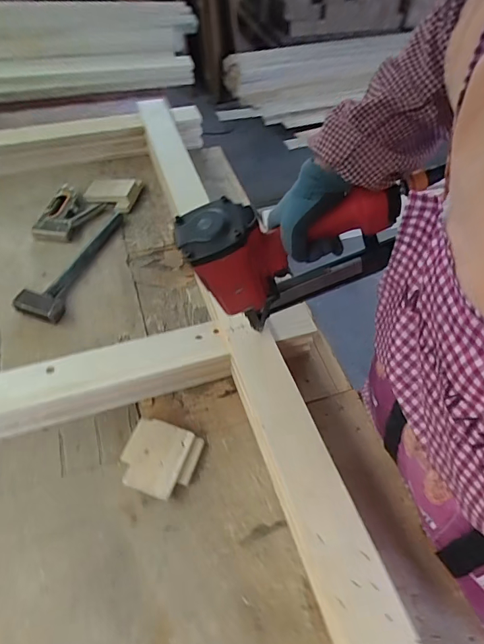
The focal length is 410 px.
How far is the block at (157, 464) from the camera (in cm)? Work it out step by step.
Opposite edges: (173, 424), (144, 494)
Actual size across the view ≈ 11.1 cm
Size in the image = √((173 − 144)² + (494 − 424)²) = 76 px
Distance from the camera = focal length × actual size ÷ size in the image = 410 × 11.1 ÷ 76 = 59.9 cm
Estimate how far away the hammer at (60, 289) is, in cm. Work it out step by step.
Opposite edges: (16, 310), (123, 222)
Actual size across the view ≈ 28.4 cm
Size in the image = √((123 − 16)² + (310 − 222)²) = 139 px
Distance from the camera = focal length × actual size ÷ size in the image = 410 × 28.4 ÷ 139 = 83.8 cm
